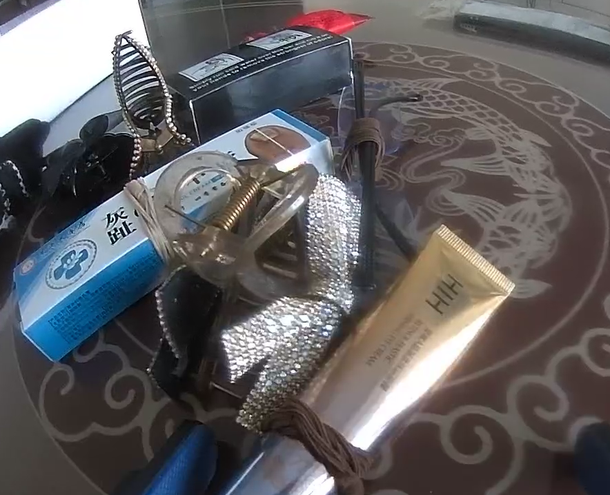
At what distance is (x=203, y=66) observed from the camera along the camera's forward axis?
0.228 metres

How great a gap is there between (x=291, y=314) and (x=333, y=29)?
25.5 cm

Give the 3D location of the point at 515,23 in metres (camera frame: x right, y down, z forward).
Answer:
(0.175, -0.211, 0.312)

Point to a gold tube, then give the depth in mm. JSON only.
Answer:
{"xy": [386, 381], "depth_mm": 102}

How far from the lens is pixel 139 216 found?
0.507 feet

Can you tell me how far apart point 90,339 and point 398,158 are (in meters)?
0.155

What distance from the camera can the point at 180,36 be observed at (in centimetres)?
41.6

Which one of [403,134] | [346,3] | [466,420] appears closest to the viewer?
[466,420]

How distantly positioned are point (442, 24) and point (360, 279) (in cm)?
32.0

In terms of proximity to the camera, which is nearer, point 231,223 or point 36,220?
point 231,223

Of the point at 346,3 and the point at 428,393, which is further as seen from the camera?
the point at 346,3

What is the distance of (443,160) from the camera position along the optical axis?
188mm

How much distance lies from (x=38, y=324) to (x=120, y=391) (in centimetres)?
3.9

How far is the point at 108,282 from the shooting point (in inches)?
5.58

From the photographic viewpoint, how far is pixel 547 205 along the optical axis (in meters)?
0.159

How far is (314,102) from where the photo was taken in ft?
0.799

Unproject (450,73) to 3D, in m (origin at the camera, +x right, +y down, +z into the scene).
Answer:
(0.090, -0.119, 0.255)

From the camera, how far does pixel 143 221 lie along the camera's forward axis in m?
0.152
